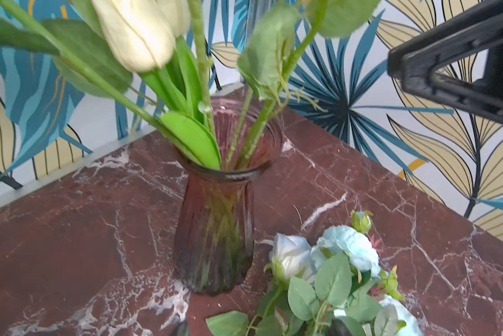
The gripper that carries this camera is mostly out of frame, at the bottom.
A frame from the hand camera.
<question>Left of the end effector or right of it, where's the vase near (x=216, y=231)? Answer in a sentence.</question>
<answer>Compared with the jaws, the vase near (x=216, y=231) is off to the left.</answer>
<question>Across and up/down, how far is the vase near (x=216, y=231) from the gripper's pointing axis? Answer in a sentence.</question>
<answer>The in-plane displacement from the gripper axis to the vase near (x=216, y=231) amounts to 42 millimeters to the left and 95 millimeters down.</answer>
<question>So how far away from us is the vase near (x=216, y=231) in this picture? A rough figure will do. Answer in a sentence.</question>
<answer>The distance from the camera to the vase near (x=216, y=231) is 288 millimeters.</answer>
